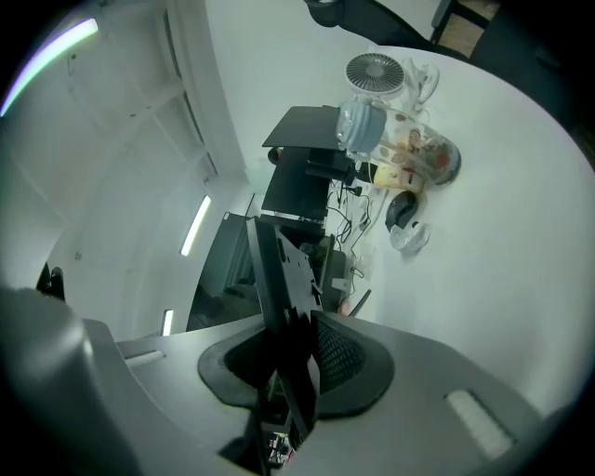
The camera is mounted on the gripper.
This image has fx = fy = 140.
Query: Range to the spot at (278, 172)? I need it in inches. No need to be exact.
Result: Looks like 34 in.
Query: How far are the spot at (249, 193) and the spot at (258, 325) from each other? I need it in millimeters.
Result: I'd say 3732 mm.
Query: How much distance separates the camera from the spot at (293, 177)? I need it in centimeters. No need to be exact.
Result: Approximately 84 cm.
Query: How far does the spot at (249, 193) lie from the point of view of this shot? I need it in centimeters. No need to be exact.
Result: It's about 338 cm away.
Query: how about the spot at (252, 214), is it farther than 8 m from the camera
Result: nope
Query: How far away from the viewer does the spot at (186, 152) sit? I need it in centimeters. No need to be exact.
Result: Depth: 219 cm.
